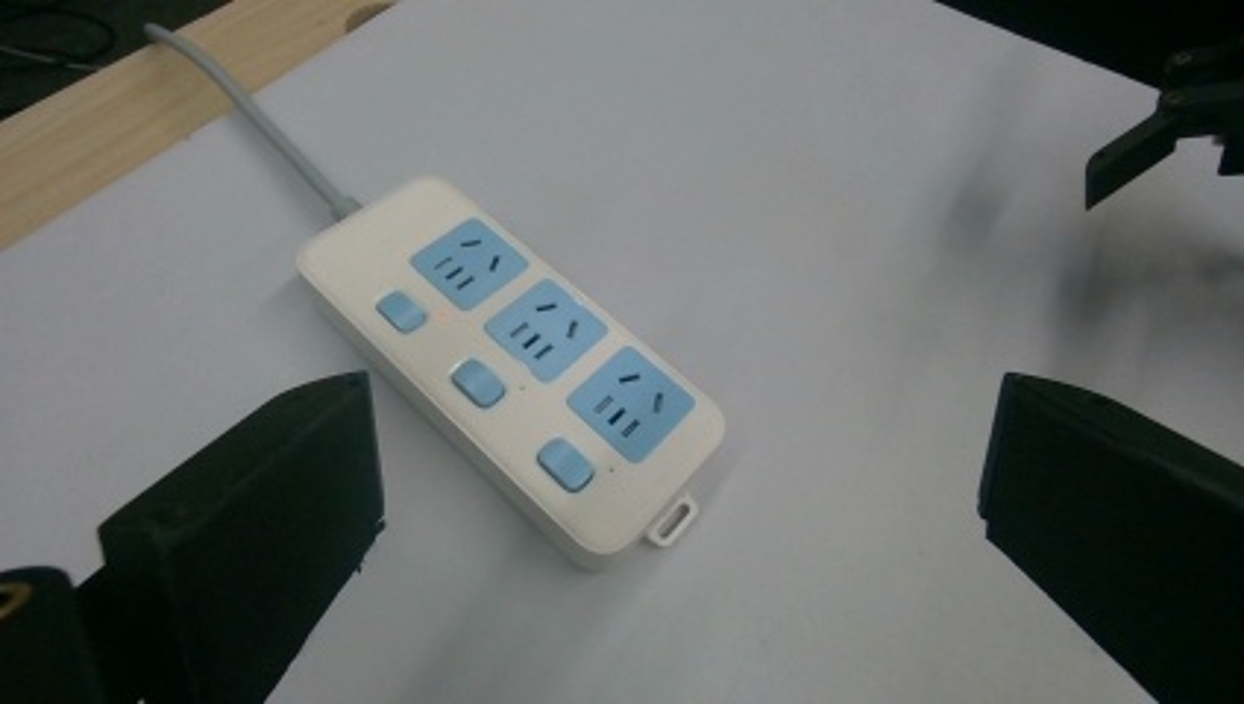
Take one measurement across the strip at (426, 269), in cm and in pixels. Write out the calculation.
True size ≈ 7.3 cm
Edge pixels: (361, 348), (477, 209)
Apparent size = √((477 - 361)² + (348 - 209)²) = 181 px
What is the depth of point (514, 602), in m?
0.212
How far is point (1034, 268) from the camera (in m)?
0.324
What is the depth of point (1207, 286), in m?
0.334
